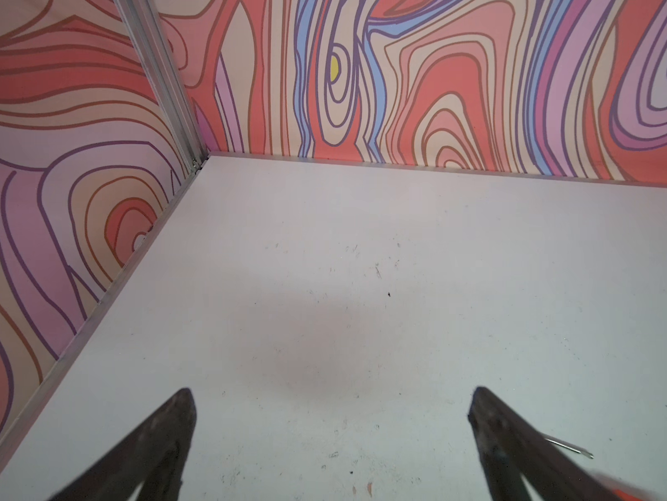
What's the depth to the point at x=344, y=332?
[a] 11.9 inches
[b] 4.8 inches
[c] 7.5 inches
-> [a] 11.9 inches
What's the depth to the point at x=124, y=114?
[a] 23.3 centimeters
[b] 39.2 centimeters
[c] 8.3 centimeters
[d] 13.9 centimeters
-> [b] 39.2 centimeters
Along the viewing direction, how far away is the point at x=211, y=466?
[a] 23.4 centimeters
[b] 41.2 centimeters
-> [a] 23.4 centimeters
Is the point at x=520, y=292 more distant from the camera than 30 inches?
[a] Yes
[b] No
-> [b] No
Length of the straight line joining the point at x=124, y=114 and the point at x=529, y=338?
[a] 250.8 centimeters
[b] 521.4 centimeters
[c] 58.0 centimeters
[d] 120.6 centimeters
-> [c] 58.0 centimeters
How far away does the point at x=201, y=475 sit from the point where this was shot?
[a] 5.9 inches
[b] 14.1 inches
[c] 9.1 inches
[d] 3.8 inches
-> [c] 9.1 inches
